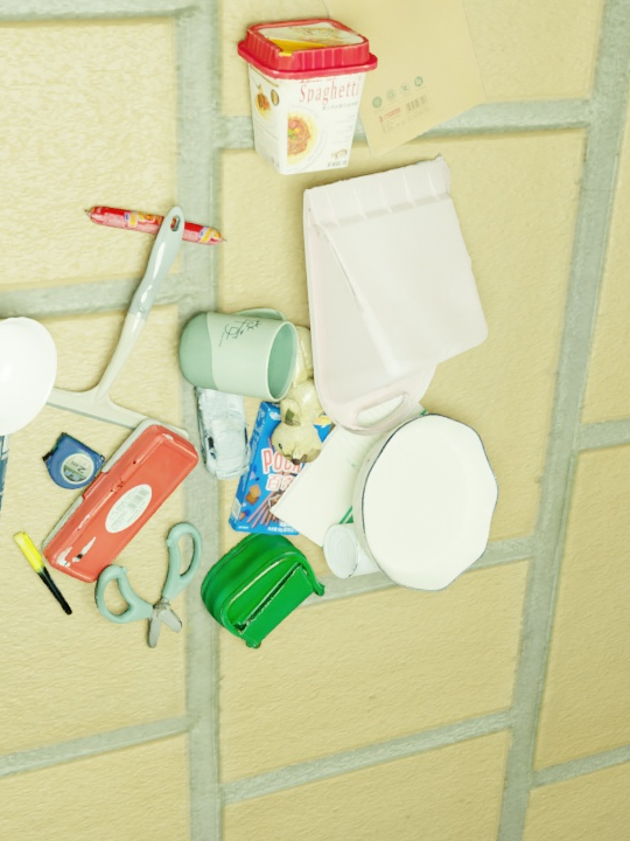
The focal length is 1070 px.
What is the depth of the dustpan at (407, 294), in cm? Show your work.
Edges: (394, 169), (394, 426)
Actual span ≈ 28.1 cm
Apparent span = 426 − 169 = 257 px
Distance from the camera = focal length × actual span / apparent span = 1070 × 28.1 / 257 = 117.0 cm
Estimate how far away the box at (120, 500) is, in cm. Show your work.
Edges: (177, 432), (59, 571)
Actual span ≈ 20.0 cm
Apparent span = √((177 − 59)² + (571 − 432)²) = 182 px
Distance from the camera = focal length × actual span / apparent span = 1070 × 20.0 / 182 = 117.6 cm
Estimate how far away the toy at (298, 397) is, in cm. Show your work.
Edges: (308, 329), (281, 454)
Actual span ≈ 14.0 cm
Apparent span = √((308 − 281)² + (454 − 329)²) = 128 px
Distance from the camera = focal length × actual span / apparent span = 1070 × 14.0 / 128 = 117.0 cm
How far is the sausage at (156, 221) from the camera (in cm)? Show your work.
Edges: (85, 212), (222, 237)
Actual span ≈ 14.2 cm
Apparent span = √((222 − 85)² + (237 − 212)²) = 139 px
Distance from the camera = focal length × actual span / apparent span = 1070 × 14.2 / 139 = 109.3 cm
